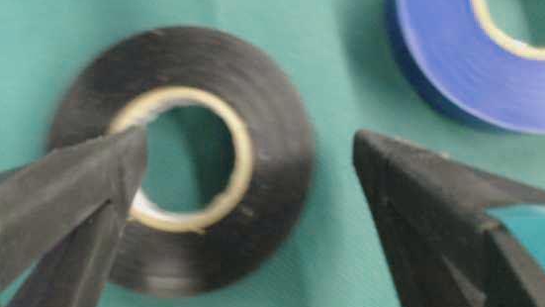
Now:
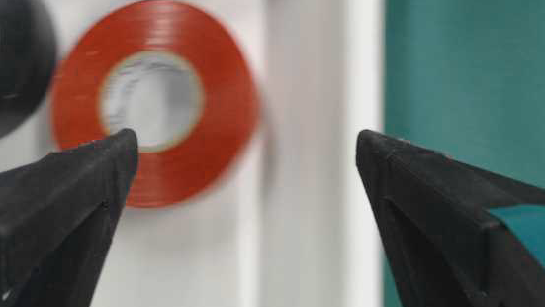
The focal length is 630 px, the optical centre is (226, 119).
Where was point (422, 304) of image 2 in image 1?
on the gripper
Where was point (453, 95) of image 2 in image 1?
out of view
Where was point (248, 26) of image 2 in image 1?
out of view
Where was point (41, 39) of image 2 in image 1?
out of view
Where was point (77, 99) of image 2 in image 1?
out of view
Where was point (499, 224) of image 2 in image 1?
on the gripper
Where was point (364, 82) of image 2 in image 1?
out of view
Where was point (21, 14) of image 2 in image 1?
out of view
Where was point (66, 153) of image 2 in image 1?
on the gripper
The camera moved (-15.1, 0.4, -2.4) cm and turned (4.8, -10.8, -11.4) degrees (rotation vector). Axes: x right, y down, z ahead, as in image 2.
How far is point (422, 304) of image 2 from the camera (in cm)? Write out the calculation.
In image 1: it moves with the camera, so can't triangulate
Depth: about 12.5 cm
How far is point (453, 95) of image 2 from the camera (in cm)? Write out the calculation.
In image 1: out of view, so can't triangulate
Depth: about 21.8 cm
